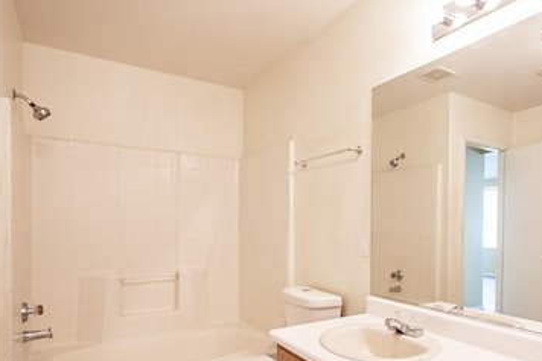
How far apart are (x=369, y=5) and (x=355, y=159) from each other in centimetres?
79

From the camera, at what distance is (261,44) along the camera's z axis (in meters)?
2.73

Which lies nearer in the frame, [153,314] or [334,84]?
[334,84]

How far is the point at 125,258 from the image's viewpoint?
125 inches

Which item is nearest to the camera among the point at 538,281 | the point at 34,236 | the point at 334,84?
the point at 538,281

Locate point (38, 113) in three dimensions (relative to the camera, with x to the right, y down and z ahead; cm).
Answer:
(-127, -35, 260)

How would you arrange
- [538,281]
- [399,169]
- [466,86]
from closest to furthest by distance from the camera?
[538,281] < [466,86] < [399,169]

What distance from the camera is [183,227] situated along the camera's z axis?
336 centimetres

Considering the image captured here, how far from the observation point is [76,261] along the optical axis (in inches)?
120

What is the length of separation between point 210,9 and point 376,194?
1.44m

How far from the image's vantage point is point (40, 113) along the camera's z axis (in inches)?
103

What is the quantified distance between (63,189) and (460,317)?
9.30ft

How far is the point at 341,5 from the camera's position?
216cm

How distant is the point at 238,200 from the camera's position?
355cm

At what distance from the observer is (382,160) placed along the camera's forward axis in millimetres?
1821

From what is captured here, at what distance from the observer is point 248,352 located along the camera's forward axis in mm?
2815

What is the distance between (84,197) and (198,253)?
907 millimetres

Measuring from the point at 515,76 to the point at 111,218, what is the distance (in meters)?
2.89

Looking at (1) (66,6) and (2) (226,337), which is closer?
(1) (66,6)

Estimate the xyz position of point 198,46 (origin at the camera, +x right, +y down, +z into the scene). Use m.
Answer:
(-0.43, -0.88, 2.86)

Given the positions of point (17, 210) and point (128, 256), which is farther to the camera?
point (128, 256)

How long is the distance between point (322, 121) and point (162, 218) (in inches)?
65.4

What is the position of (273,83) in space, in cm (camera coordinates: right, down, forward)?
(7, -72, 304)
